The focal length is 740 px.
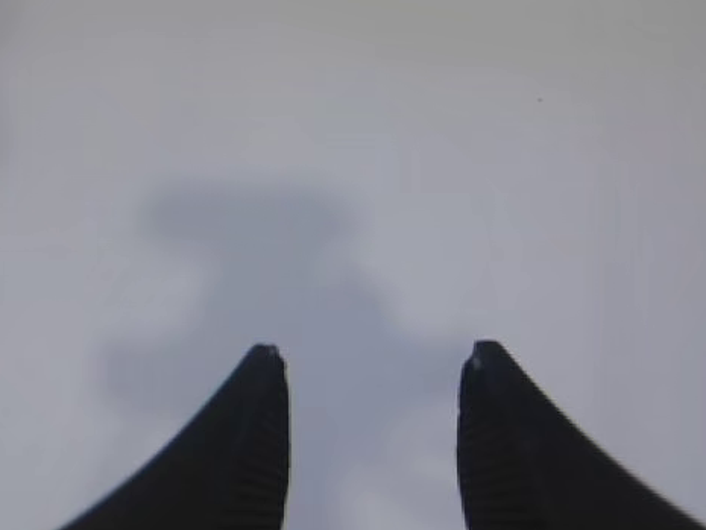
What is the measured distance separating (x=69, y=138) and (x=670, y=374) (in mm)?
322

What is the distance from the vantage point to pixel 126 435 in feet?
1.145

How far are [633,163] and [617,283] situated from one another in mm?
67

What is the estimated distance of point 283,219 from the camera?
0.378 metres

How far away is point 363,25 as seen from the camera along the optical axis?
0.413 metres

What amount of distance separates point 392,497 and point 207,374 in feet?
0.332

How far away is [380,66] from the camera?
1.327ft

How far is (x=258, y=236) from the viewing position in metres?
0.376

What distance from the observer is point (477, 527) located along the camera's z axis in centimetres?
10.9

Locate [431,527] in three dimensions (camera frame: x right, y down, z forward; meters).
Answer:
(0.034, 0.113, 0.333)

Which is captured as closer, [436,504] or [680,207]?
[436,504]

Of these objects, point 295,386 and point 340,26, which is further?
point 340,26

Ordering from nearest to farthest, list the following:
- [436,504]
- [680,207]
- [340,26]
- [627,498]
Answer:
[627,498], [436,504], [680,207], [340,26]

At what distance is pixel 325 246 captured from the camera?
1.224ft

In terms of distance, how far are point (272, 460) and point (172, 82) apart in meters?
0.337

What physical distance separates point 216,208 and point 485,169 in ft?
0.459

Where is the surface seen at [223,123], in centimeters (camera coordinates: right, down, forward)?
(-6.9, -7.5, 39.6)

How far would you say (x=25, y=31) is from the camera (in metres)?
0.417

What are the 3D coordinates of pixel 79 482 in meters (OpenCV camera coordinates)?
(-0.120, 0.095, 0.344)

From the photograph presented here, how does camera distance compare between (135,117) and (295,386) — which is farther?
(135,117)

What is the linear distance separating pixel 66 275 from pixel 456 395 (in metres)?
0.197

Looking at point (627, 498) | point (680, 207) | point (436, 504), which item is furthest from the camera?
point (680, 207)

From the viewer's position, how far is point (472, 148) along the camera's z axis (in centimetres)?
38.7
